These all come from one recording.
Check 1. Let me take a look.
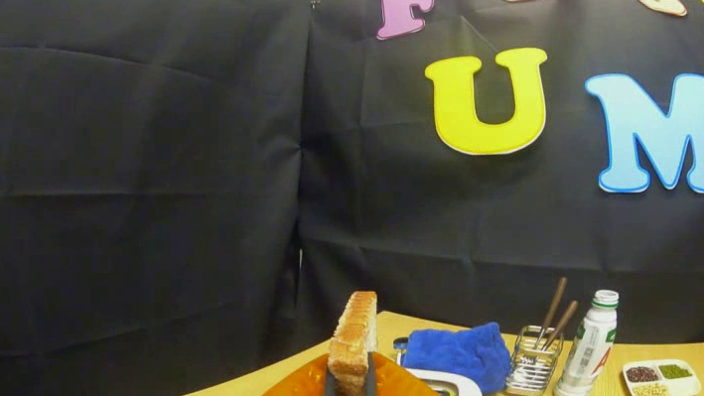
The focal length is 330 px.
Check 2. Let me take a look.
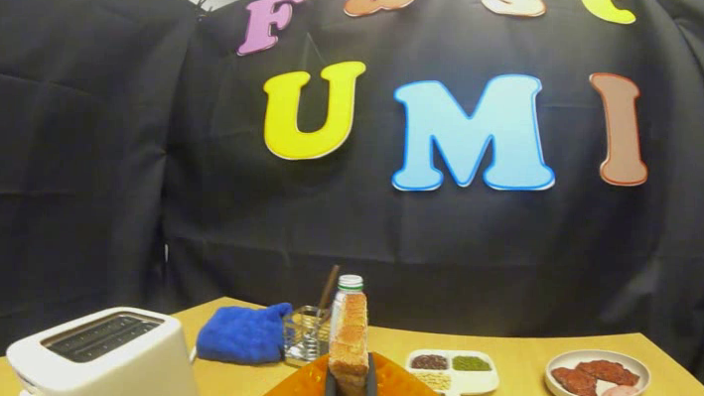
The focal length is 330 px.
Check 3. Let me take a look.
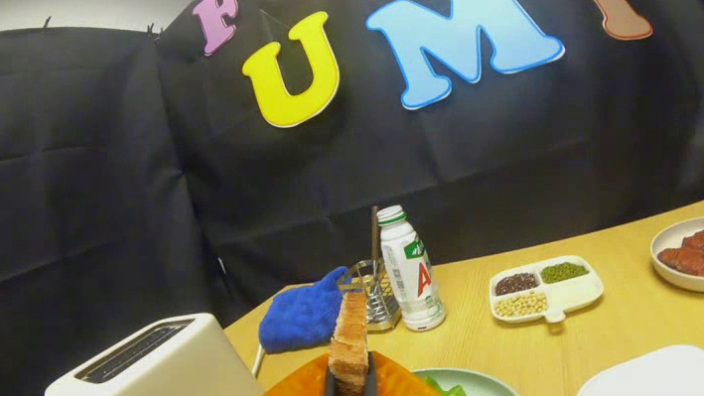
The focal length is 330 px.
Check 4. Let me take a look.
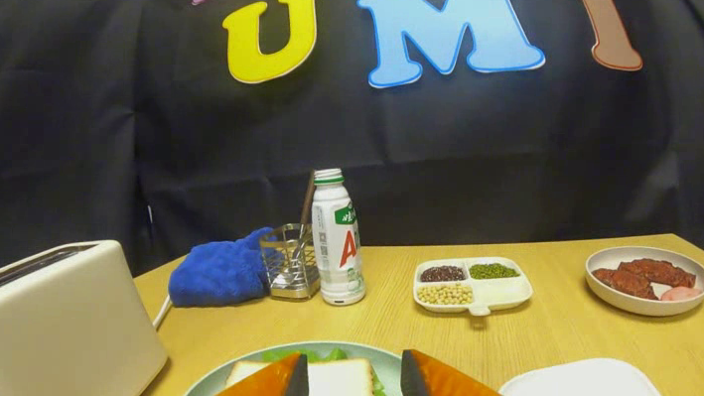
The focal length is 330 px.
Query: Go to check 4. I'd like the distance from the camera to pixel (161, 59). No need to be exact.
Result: 89 centimetres
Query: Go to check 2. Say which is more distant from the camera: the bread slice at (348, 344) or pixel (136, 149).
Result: Pixel (136, 149)
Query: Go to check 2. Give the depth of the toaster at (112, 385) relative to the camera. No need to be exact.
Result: 17 centimetres
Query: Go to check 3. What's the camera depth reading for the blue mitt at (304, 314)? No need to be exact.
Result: 48 centimetres
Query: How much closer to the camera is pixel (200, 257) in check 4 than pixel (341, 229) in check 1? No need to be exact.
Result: 50 centimetres
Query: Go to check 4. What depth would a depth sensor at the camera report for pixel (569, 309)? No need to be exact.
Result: 32 centimetres
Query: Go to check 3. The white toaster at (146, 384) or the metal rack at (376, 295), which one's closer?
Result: The white toaster
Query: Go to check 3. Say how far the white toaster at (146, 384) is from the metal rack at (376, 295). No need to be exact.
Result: 37 centimetres
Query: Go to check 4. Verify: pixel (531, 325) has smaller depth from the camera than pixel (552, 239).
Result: Yes
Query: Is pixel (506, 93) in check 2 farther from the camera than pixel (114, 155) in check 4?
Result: No
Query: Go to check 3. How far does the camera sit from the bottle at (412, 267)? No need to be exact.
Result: 43 centimetres
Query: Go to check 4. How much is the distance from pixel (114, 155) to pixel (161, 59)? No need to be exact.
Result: 42 centimetres
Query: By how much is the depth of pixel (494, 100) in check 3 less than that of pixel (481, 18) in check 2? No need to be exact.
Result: 13 centimetres
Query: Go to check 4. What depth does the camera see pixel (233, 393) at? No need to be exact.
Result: 9 centimetres
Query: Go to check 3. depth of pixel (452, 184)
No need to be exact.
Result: 64 centimetres
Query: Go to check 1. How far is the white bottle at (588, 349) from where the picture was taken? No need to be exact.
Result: 31 centimetres
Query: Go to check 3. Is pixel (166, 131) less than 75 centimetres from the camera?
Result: No
